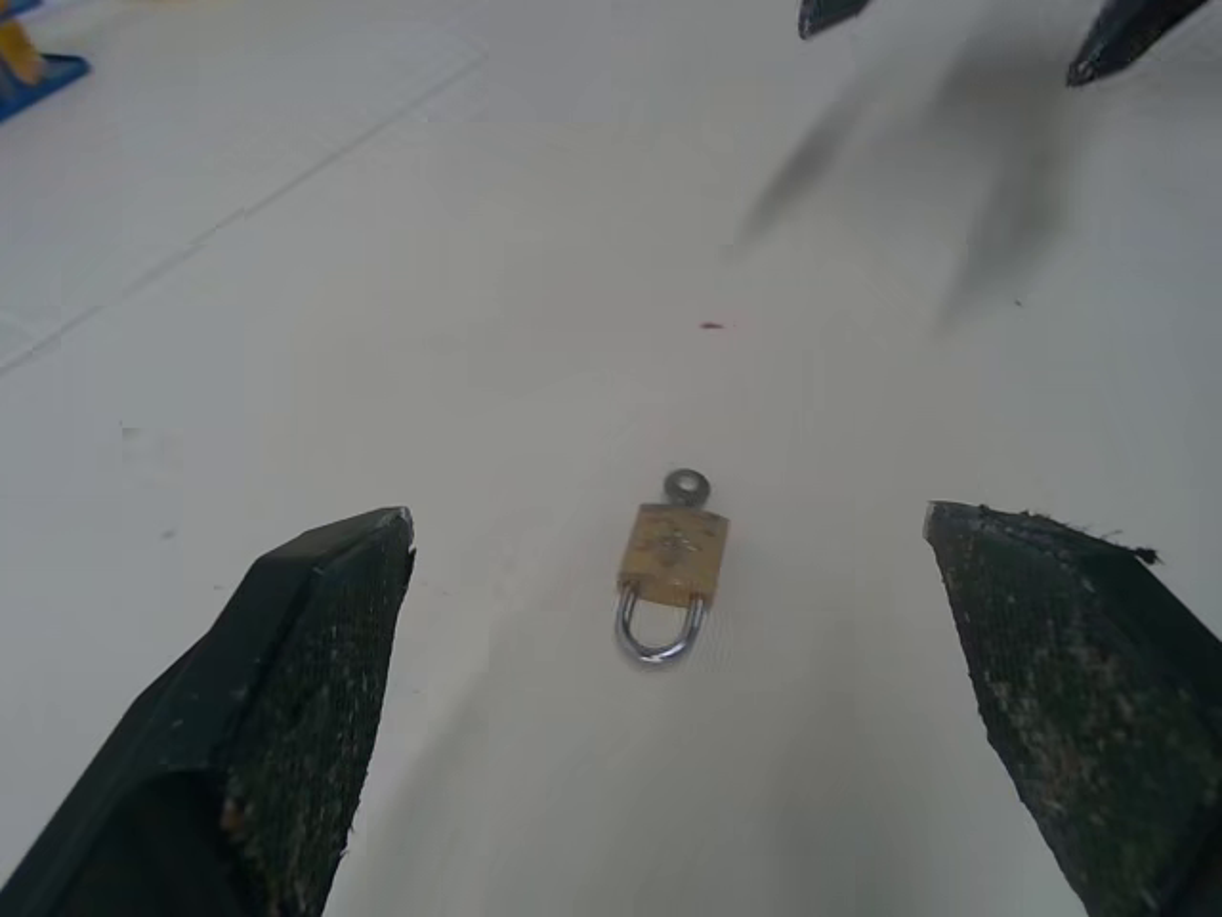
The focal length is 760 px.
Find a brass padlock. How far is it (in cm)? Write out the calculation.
Location: (676, 545)
Opposite edges: (624, 554), (716, 580)
Span in the image = sqrt((716 - 624)^2 + (580 - 554)^2) = 96 px
True span: about 2.5 cm
Depth = focal length * true span / span in the image = 760 * 2.5 / 96 = 19.8 cm
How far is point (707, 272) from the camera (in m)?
0.274
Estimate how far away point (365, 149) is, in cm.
38.1
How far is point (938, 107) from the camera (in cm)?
32.8
